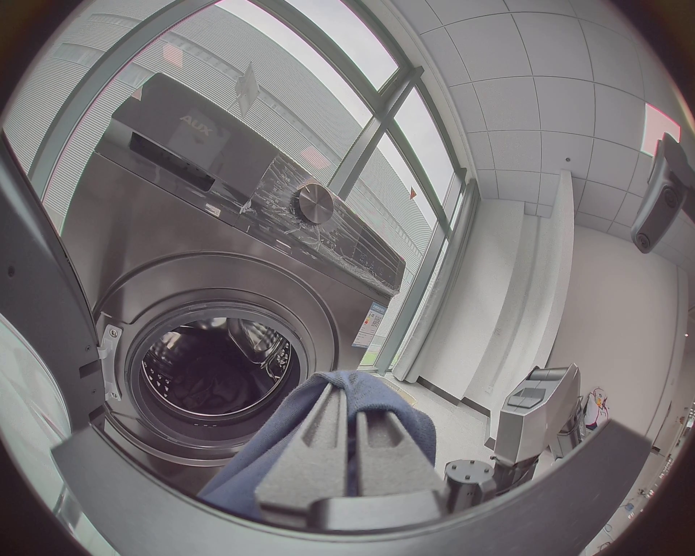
<question>What's the front-to-back distance from the surface at (201, 178) to the surface at (486, 220), relative to the camera?</question>
<answer>2.13 meters</answer>
<question>Compare the depth of the surface at (431, 286) and the surface at (427, 152). Which is farther?</question>
<answer>the surface at (431, 286)</answer>
<question>Could you estimate how far the surface at (251, 300) is from the camera?</question>
<answer>0.25 meters</answer>
